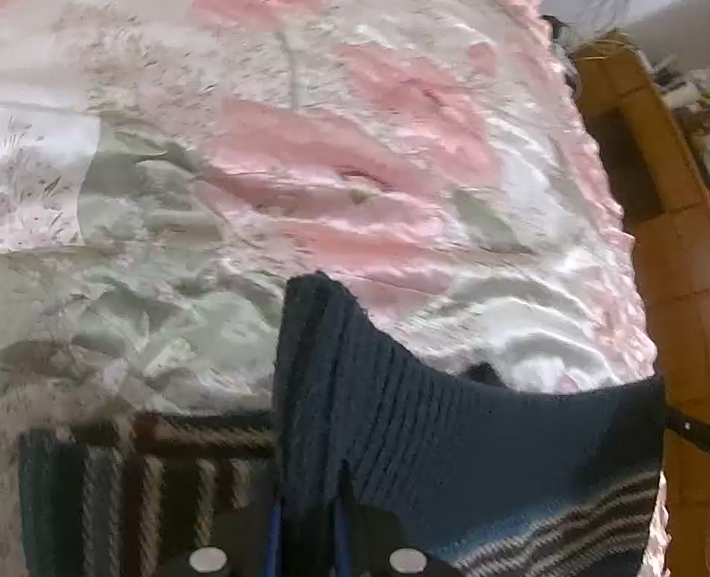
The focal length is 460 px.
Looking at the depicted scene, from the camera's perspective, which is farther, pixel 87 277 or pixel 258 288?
pixel 258 288

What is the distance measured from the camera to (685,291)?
53.54 inches

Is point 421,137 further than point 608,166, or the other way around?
point 608,166

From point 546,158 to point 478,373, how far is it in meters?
0.40

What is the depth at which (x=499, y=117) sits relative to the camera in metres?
0.55

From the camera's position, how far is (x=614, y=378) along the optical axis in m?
0.53

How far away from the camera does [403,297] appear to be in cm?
32.6

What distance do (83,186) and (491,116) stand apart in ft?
1.58

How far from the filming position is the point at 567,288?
19.53 inches

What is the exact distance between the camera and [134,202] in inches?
8.51

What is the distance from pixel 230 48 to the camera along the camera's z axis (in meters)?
0.29

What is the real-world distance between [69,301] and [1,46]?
6.31 inches

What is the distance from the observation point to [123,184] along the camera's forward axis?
0.21 meters

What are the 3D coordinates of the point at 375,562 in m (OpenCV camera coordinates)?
(0.005, 0.049, 0.071)

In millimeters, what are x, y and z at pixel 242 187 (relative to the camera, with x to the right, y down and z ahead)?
(-65, -61, 262)

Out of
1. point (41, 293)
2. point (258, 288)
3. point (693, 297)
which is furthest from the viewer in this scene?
point (693, 297)

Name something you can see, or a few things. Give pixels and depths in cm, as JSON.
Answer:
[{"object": "floral bedspread", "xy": [83, 139], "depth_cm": 19.6}]

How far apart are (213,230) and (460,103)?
1.193ft
